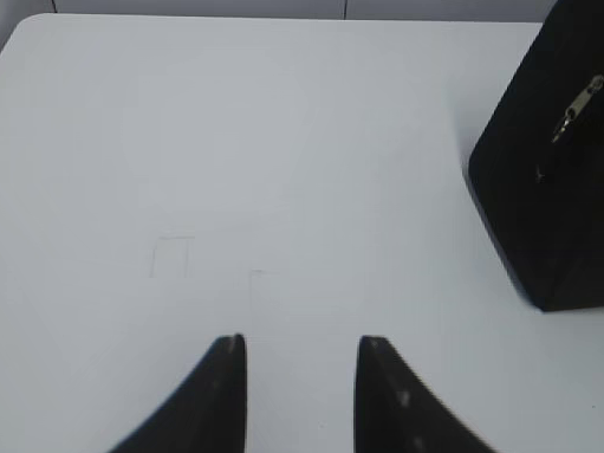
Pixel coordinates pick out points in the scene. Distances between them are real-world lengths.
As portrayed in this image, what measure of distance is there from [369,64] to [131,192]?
314 mm

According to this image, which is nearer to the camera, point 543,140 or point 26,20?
point 543,140

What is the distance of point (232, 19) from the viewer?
73.0 cm

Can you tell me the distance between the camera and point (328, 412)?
0.38 m

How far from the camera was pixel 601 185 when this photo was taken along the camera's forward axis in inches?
13.88

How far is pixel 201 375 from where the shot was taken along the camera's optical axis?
98 mm

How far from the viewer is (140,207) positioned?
19.60 inches

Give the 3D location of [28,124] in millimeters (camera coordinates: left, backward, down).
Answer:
(271, -575, -101)

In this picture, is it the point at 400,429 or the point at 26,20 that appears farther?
the point at 26,20

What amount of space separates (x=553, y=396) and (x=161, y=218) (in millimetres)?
324

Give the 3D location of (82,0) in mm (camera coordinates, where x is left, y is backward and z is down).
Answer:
(287, -756, -294)

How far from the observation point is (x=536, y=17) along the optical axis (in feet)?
2.54

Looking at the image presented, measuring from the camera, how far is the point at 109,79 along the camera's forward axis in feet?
2.09

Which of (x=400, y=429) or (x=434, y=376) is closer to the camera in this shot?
(x=400, y=429)

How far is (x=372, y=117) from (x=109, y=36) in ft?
1.14

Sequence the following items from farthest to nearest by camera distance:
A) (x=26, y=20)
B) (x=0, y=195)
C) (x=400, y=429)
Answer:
(x=26, y=20) > (x=0, y=195) > (x=400, y=429)

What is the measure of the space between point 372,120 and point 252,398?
321 millimetres

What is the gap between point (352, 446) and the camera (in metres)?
0.36

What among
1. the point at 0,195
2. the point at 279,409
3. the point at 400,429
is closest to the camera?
the point at 400,429

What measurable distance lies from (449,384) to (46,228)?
0.34 metres

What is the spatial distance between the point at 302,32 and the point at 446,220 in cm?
34.4

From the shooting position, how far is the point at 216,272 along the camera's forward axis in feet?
1.48

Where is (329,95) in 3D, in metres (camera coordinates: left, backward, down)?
(-0.029, -0.621, -0.141)
